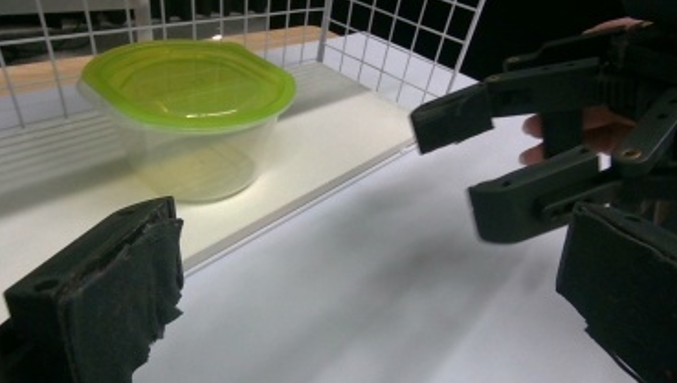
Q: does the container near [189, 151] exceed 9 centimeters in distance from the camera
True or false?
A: true
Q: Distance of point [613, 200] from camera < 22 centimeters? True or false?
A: true
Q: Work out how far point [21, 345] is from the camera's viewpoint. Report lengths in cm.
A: 5.5 centimeters
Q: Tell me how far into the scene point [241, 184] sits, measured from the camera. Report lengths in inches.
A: 9.4 inches
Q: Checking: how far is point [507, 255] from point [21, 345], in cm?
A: 26.9 centimeters
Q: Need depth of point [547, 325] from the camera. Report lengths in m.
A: 0.229 meters
